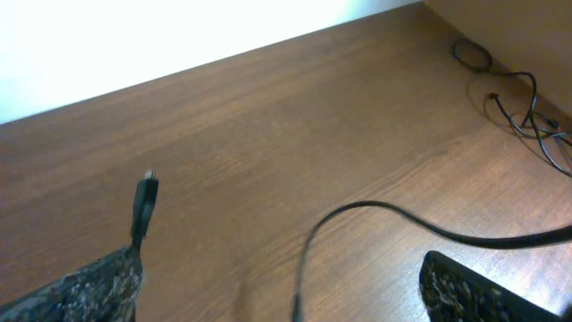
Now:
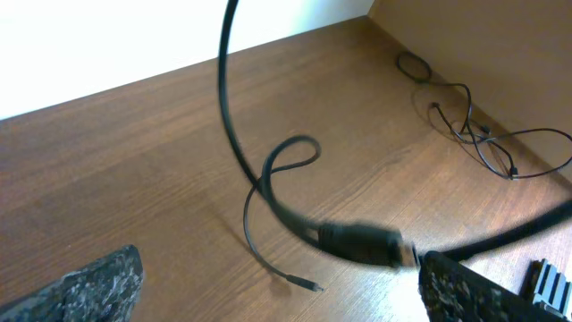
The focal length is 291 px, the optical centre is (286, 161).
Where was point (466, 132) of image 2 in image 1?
[528, 126]
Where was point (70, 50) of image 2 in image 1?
[138, 39]
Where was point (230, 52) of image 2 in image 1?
[278, 40]
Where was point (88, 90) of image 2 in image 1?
[152, 76]
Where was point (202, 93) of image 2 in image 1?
[251, 79]
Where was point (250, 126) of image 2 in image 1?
[295, 112]
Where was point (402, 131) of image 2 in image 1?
[453, 122]
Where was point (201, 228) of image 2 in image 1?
[245, 204]
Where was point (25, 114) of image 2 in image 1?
[102, 95]
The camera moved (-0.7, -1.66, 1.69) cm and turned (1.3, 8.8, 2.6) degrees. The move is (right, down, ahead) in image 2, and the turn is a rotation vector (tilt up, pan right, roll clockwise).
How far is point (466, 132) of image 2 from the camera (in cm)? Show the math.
Match in image 1: (528, 126)
Lens distortion: small
Without the rotation = (528, 126) rotated by (-1.3, -8.8, -2.6) degrees = (459, 127)
Parallax in x = 459 − 466 = -7 px, too small to triangulate
Depth by eye ≈ 76.1 cm
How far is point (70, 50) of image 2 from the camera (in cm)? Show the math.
Match in image 1: (138, 39)
Lens distortion: small
Without the rotation = (138, 39) rotated by (-1.3, -8.8, -2.6) degrees = (72, 44)
Parallax in y = 44 − 50 = -6 px, too small to triangulate
Depth by eye ≈ 42.5 cm
